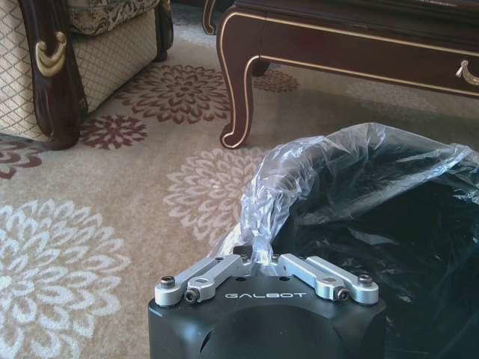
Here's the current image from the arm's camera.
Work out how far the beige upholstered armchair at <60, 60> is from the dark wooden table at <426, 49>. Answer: around 92.5 centimeters
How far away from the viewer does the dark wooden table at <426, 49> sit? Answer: around 71.7 centimeters
